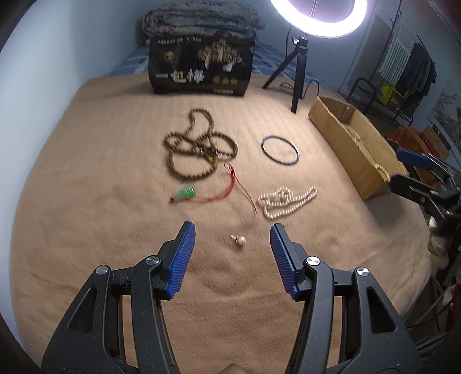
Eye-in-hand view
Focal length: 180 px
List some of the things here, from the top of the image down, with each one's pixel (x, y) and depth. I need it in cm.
black tripod: [300, 52]; 32.5 cm
black gift box: [213, 64]; 32.9 cm
brown bead necklace: [203, 146]; 26.6 cm
cardboard box: [368, 160]; 23.2 cm
green pendant: [188, 192]; 21.6 cm
white pearl necklace: [283, 196]; 23.8 cm

